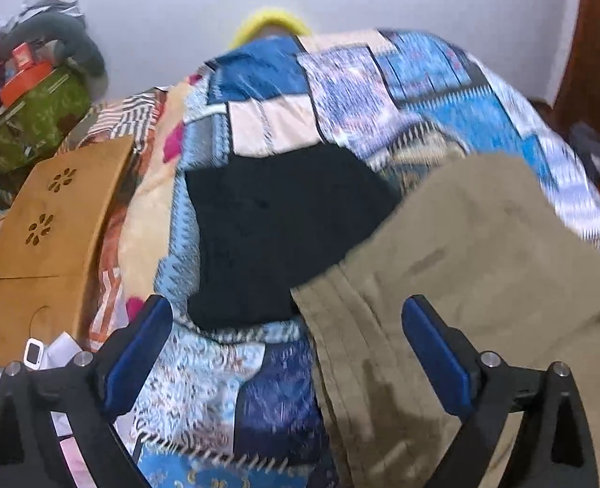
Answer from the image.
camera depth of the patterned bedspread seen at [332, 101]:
19.7 inches
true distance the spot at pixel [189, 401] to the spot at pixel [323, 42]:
28.0 inches
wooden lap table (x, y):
[49, 234]
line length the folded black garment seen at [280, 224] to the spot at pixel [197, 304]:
5.6 inches
